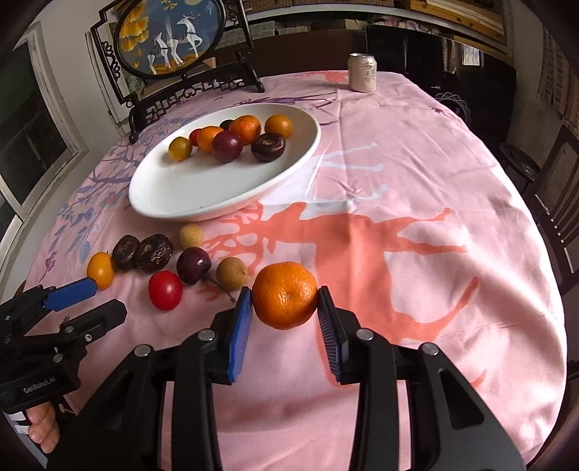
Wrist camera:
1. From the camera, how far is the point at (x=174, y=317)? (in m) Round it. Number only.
0.16
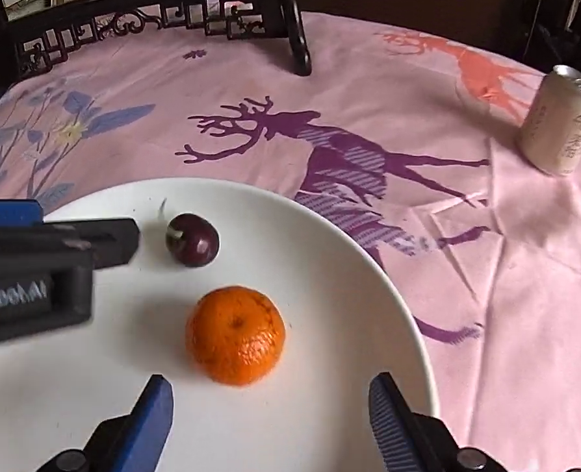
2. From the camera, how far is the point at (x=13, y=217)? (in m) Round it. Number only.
0.15
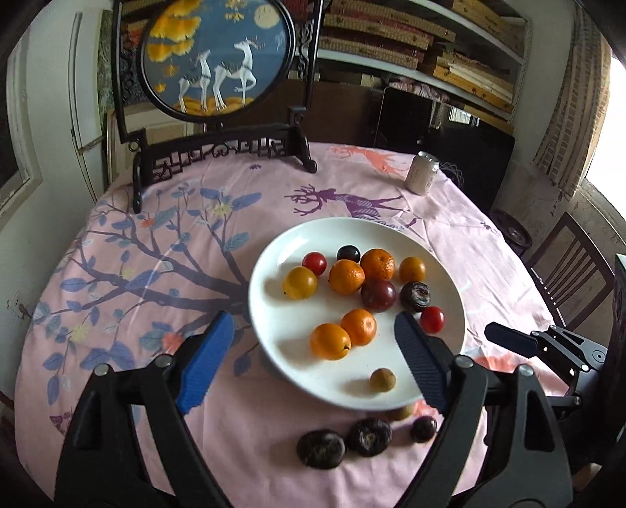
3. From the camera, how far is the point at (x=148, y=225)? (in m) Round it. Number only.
0.33
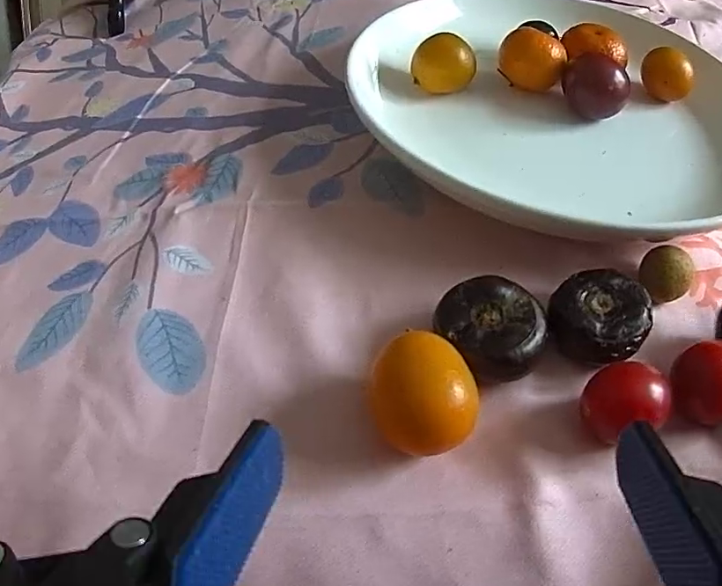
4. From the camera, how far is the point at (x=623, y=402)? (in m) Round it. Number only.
0.16
